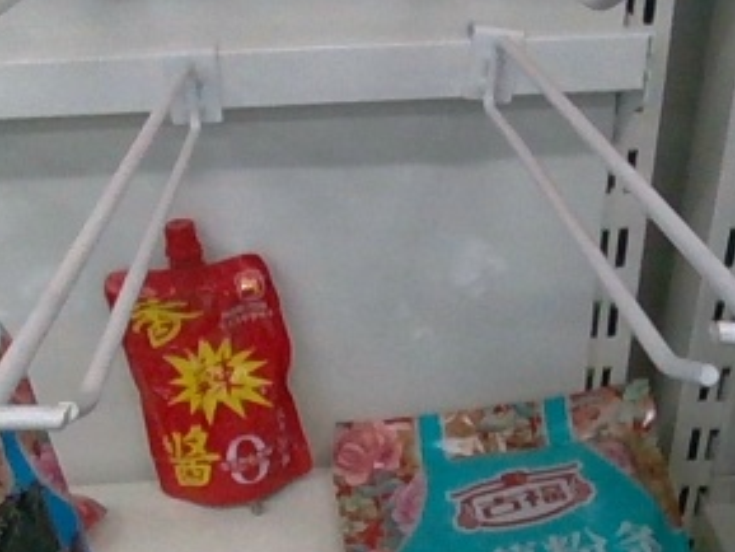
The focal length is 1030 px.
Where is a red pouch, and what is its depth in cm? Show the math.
Position in the image: (209, 344)
Edge pixels: (135, 381), (288, 342)
Size in pixels = sqrt((288 - 135)**2 + (381 - 342)**2) = 158 px
Physical size ~ 9.1 cm
Distance = focal length * physical size / size in pixels = 1030 * 9.1 / 158 = 59.3 cm
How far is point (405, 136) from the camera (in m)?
0.54
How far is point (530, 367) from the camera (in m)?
0.64
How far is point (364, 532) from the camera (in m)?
0.58
